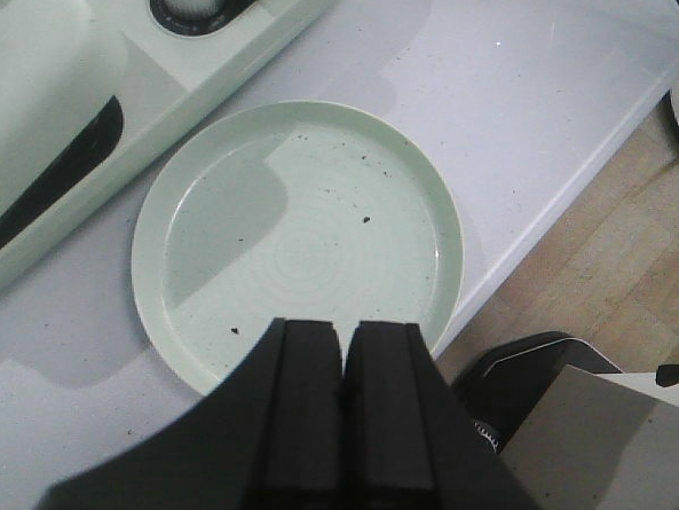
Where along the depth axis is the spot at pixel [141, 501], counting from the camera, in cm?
6.3cm
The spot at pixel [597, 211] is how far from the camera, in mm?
1177mm
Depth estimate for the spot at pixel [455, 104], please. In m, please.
0.358m
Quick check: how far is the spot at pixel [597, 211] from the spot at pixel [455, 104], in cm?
94.2cm
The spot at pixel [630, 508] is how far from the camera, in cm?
57.4cm
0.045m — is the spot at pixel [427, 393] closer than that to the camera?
no
